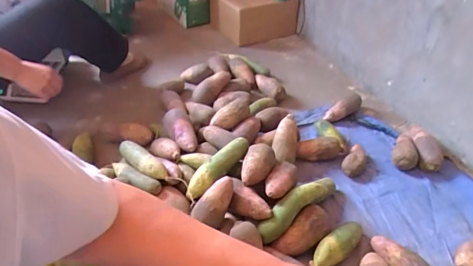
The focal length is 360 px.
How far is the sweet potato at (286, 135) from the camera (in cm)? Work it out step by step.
Edge pixels: (289, 113), (282, 161)
Real span ≈ 14.9 cm
Span in pixels = sqrt((289 - 282)^2 + (161 - 113)^2) = 49 px
Distance = focal length * real span / span in pixels = 360 * 14.9 / 49 = 109.5 cm
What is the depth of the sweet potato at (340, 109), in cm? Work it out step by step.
Edge pixels: (322, 118), (362, 100)
Real span ≈ 16.0 cm
Span in pixels = sqrt((362 - 322)^2 + (118 - 100)^2) = 44 px
Distance = focal length * real span / span in pixels = 360 * 16.0 / 44 = 130.9 cm
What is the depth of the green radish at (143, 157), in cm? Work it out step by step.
Edge pixels: (120, 143), (166, 178)
Real span ≈ 15.3 cm
Span in pixels = sqrt((166 - 120)^2 + (178 - 143)^2) = 58 px
Distance = focal length * real span / span in pixels = 360 * 15.3 / 58 = 95.0 cm
